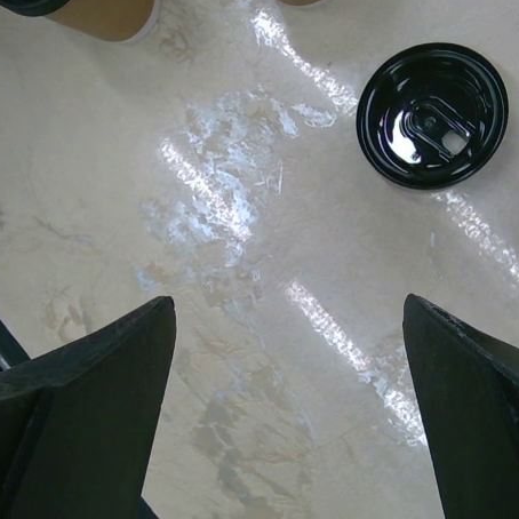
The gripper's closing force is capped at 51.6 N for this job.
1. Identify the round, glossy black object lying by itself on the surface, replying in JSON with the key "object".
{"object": "cup lid"}
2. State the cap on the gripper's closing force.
51.6 N
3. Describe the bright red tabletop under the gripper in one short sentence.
The surface is not bright red; it is a beige, marbled surface with shiny reflections.
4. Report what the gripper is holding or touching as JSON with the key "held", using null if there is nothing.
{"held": null}
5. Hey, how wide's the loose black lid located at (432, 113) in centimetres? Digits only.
9
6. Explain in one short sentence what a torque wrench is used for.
A torque wrench is used to tighten a fastener to a specific torque.
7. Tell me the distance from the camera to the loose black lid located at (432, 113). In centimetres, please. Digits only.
29
